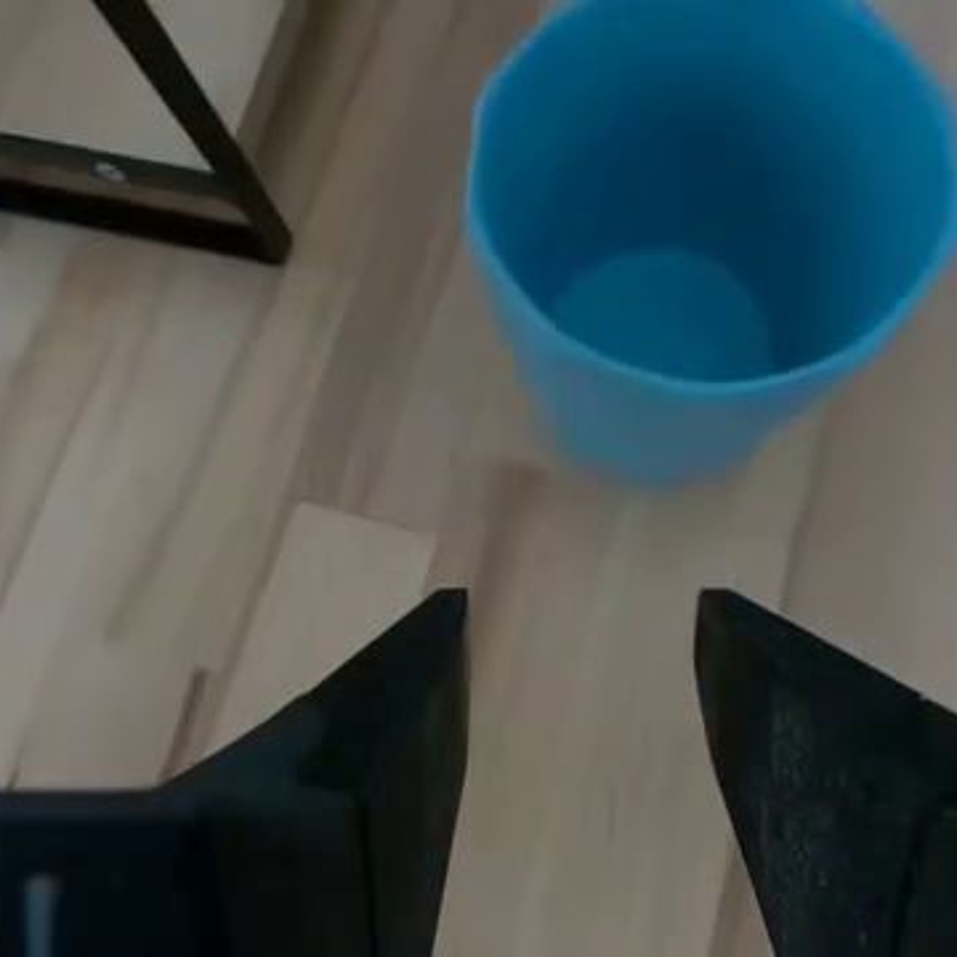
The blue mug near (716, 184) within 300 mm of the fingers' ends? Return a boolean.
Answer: true
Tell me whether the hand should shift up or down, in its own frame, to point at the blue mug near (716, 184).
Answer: up
